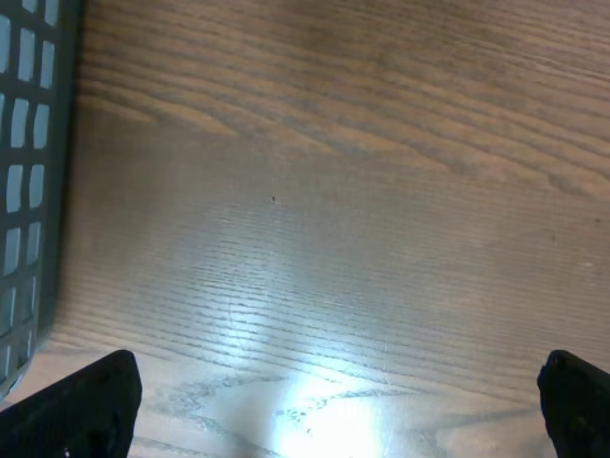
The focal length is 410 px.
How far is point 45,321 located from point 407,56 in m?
0.328

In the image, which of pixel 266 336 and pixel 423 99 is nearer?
pixel 423 99

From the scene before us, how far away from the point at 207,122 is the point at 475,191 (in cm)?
20.9

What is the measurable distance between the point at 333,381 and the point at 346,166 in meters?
0.173

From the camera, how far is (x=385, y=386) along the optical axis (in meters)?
0.335

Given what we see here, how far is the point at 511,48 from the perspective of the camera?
0.968 ft

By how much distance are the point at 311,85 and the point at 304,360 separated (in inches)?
8.39

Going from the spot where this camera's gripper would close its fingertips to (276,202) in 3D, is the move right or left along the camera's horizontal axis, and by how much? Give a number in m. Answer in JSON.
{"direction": "left", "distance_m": 0.027}

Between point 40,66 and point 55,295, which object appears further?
point 55,295

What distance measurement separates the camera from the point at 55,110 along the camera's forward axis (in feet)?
0.901

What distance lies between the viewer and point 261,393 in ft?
1.110

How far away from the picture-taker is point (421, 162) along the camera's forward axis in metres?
0.308

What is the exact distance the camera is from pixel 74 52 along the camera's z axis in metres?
0.295

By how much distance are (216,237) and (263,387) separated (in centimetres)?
12.8

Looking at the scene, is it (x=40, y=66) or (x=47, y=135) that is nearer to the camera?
(x=40, y=66)

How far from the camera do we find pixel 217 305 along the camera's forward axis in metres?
0.329

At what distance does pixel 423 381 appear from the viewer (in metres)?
0.333

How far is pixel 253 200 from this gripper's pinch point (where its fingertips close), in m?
0.232

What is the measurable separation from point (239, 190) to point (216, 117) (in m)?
0.055

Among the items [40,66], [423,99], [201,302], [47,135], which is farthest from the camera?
[201,302]

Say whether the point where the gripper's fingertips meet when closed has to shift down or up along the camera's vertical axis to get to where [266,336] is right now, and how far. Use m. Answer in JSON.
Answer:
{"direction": "down", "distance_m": 0.052}

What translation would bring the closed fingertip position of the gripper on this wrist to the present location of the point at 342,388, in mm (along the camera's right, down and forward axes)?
(25, 97, 241)

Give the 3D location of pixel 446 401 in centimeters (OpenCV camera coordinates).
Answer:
(11.9, 14.4, 33.5)

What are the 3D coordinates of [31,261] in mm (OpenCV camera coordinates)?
(-173, 21, 273)

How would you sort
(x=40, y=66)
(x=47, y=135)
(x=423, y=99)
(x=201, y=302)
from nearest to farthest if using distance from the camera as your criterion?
(x=40, y=66)
(x=47, y=135)
(x=423, y=99)
(x=201, y=302)

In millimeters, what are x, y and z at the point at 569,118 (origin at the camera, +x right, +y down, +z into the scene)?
(204, -85, 301)

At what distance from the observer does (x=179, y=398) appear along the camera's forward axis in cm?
34.1
